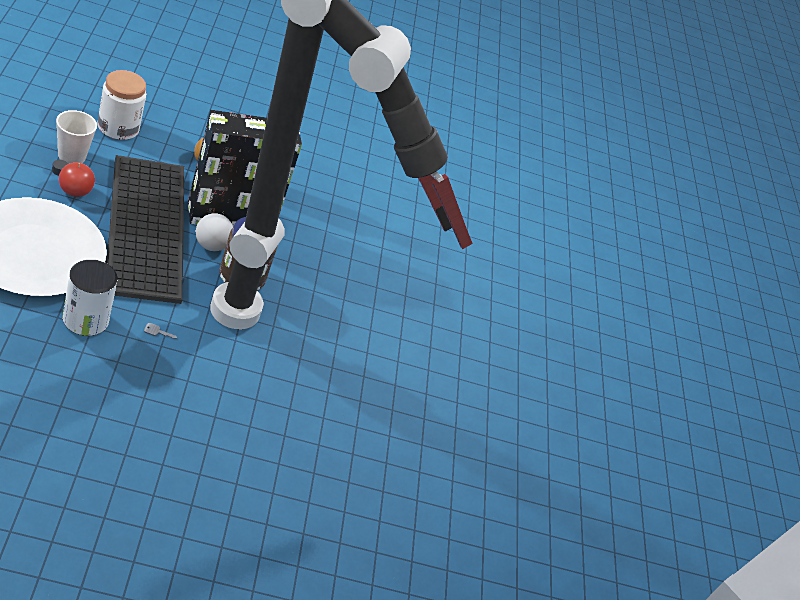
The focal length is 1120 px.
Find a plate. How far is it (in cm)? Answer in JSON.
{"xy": [44, 245], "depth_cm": 192.6}
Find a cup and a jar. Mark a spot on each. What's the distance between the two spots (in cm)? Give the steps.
Cup: pixel (74, 135), depth ≈ 203.2 cm
Jar: pixel (122, 105), depth ≈ 211.8 cm
Gap across the image ≈ 9.5 cm
Depth gap = 211.8 - 203.2 = 8.6 cm
Distance = sqrt(gap across the image^2 + depth gap^2) = sqrt(9.5^2 + 8.6^2) = 12.8 cm
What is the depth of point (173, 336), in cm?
187.8
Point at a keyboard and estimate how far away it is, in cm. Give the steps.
Pixel: (147, 229)
Opposite edges: (109, 228), (182, 229)
Size in the image = sqrt((182 - 109)^2 + (229 - 228)^2) = 73 px
True size ≈ 12.9 cm
Depth = focal length * true size / size in the image = 1120 * 12.9 / 73 = 197.9 cm
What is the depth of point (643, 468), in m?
2.012
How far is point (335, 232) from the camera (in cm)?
219.4
